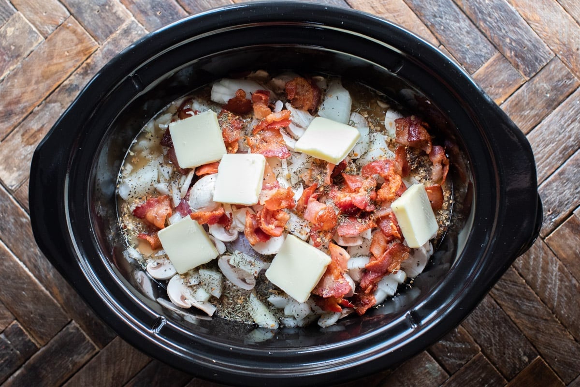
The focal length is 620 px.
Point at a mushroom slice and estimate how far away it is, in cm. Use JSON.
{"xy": [236, 274], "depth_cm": 46.5}
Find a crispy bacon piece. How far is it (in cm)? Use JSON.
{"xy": [268, 144], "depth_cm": 46.3}
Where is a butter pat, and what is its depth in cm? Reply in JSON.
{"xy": [297, 268], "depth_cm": 44.8}
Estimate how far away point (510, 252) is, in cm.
41.2
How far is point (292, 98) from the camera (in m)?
0.477
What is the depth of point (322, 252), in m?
0.450
